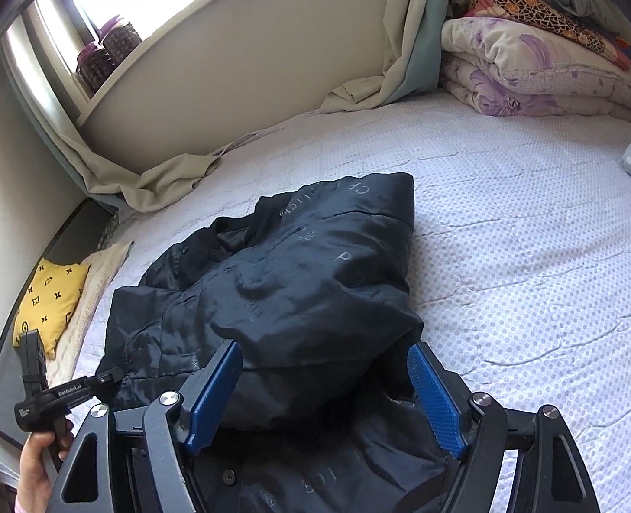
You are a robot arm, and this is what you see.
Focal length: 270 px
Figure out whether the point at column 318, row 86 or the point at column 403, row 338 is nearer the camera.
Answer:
the point at column 403, row 338
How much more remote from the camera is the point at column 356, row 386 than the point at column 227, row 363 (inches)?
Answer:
2.5 inches
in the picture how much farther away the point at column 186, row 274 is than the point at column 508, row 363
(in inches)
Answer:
9.1 inches
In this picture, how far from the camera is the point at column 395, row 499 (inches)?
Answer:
3.8 inches
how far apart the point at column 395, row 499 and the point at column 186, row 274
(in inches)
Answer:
15.2 inches
